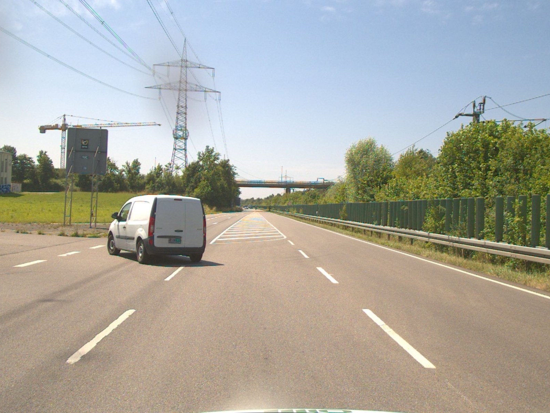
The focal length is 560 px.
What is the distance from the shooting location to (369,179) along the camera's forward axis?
45669 mm

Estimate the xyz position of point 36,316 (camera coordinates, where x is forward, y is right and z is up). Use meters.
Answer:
(7.66, -3.28, -1.43)

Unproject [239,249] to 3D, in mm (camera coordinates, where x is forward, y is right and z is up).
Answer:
(20556, -1315, -1506)

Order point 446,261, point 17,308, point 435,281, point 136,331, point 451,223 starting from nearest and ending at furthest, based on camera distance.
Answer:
point 136,331 < point 17,308 < point 435,281 < point 446,261 < point 451,223

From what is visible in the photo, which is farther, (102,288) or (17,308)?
(102,288)

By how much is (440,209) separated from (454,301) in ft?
37.8

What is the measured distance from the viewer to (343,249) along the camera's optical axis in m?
21.4

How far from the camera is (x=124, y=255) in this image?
17.0m

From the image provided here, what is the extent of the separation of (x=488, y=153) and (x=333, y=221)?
22.1 metres

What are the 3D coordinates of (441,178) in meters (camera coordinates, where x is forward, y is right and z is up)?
(27.30, 8.23, 1.31)

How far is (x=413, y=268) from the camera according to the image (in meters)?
14.6

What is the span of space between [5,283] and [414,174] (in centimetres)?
3040

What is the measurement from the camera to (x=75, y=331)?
674 cm

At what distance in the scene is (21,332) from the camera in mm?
6835

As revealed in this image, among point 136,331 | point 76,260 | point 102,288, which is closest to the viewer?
point 136,331

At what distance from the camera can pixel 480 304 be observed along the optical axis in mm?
9177

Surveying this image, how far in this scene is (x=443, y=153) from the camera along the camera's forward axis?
25365 millimetres

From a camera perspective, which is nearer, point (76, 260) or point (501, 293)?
point (501, 293)

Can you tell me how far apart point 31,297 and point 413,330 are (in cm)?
624

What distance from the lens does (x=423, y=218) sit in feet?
72.8

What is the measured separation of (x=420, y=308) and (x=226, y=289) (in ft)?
11.9

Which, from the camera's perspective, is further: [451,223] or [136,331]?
[451,223]

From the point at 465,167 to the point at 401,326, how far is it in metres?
17.8
